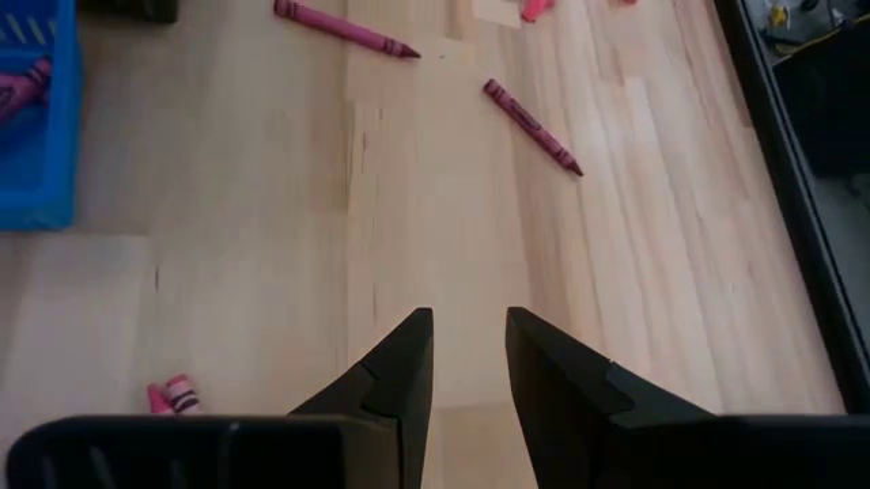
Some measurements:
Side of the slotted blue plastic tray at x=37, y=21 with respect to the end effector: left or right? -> Left
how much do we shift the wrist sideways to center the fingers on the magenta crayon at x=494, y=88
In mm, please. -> 31 millimeters to the right
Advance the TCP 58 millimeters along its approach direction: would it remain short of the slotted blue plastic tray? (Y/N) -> Y
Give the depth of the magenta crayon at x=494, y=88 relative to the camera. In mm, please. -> Approximately 304 millimeters
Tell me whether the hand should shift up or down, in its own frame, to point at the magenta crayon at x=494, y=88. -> Up
